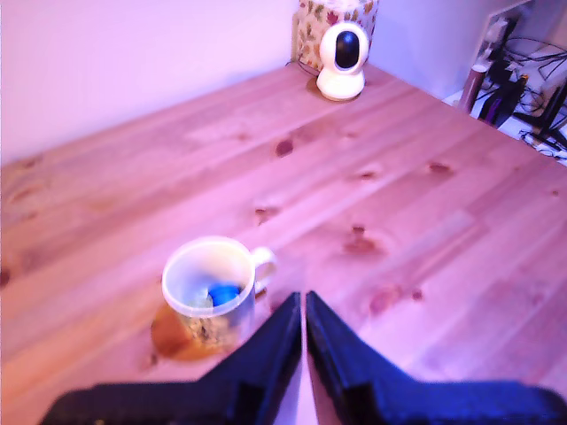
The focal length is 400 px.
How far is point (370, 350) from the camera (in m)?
0.089
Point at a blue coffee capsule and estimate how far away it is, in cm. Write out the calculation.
Position in the image: (223, 293)
Endpoints: (211, 298), (237, 286)
Size in pixels = sqrt((237 - 211)**2 + (298 - 286)**2) = 29 px
Real size ~ 2.9 cm
Depth = focal length * real size / size in pixels = 400 * 2.9 / 29 = 40.0 cm
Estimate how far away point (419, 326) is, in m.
0.416
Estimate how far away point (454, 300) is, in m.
0.437
